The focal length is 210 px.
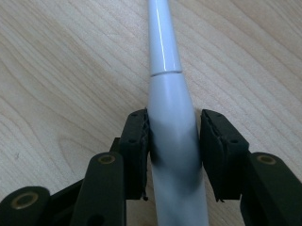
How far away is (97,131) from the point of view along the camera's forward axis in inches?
4.48

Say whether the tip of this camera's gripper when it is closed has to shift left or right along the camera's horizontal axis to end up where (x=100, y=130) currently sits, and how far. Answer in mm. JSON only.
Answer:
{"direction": "left", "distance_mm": 40}

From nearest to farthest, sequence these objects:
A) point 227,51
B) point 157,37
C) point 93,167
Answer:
point 93,167 → point 157,37 → point 227,51

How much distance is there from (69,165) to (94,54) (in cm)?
6.3

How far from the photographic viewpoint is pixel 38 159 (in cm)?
11.6

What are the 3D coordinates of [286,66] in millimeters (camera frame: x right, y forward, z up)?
(73, 108, 25)

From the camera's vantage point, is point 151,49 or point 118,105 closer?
point 151,49

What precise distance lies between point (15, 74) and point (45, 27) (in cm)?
3.0

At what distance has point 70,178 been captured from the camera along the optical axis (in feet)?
0.38

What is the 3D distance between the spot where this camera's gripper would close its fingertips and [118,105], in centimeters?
3.2

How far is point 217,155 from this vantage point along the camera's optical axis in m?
0.07

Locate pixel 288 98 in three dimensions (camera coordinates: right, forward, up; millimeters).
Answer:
(75, 109, 8)

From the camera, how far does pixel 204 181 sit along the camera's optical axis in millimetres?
95

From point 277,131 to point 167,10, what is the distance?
8.6 cm

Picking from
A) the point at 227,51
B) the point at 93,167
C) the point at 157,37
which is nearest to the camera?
the point at 93,167

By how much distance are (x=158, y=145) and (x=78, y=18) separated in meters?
0.08

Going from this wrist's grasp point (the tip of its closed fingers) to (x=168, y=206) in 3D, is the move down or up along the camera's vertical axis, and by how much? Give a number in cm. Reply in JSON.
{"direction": "down", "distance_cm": 3.2}

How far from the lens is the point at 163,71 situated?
0.08 meters

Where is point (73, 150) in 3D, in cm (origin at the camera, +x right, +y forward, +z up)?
(-4.3, 11.5, -2.1)

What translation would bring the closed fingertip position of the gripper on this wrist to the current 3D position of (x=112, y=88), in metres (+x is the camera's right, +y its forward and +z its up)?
(-0.033, 0.000, 0.020)

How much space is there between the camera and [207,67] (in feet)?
0.36

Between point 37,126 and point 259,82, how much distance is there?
0.408 ft

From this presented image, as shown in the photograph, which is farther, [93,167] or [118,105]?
[118,105]

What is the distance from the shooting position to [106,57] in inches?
4.41

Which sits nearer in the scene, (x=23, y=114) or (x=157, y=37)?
(x=157, y=37)

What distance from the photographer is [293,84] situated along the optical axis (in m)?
0.11

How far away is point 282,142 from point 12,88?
15.2cm
